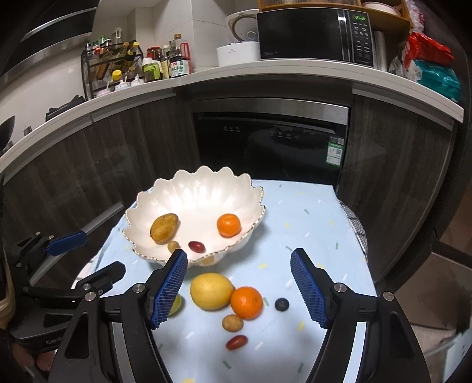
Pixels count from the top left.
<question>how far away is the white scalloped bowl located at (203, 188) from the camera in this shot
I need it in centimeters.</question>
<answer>Somewhere near 43.8 centimeters.</answer>
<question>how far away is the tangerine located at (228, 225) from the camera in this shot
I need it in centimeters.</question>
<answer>Somewhere near 32.4 centimeters.</answer>
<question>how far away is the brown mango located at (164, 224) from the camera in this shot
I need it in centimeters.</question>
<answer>Somewhere near 32.8 centimeters.</answer>
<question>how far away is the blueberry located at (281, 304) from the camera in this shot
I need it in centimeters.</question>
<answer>Somewhere near 22.0 centimeters.</answer>
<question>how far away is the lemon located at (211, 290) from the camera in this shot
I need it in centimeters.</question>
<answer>Somewhere near 21.4 centimeters.</answer>
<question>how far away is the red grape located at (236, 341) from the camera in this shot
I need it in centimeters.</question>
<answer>Somewhere near 18.0 centimeters.</answer>
